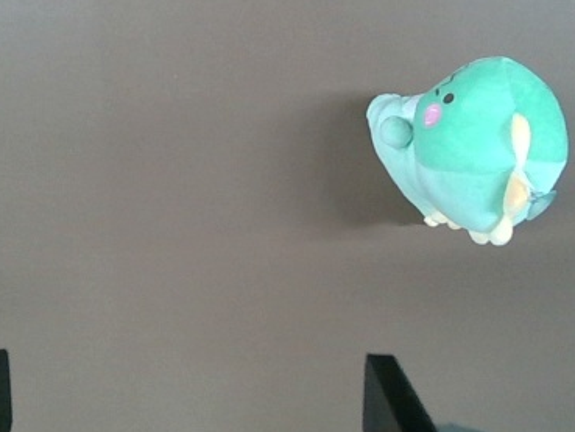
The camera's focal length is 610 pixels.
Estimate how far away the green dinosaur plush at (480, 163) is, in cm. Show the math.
Physical span ≈ 12.1 cm
Opposite edges: (449, 76), (508, 239)
Span in pixels = √((508 − 449)² + (239 − 76)²) = 173 px
Distance = focal length × physical span / span in pixels = 610 × 12.1 / 173 = 42.7 cm
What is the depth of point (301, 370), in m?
0.62
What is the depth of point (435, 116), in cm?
42.7
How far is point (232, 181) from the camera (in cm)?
58.9
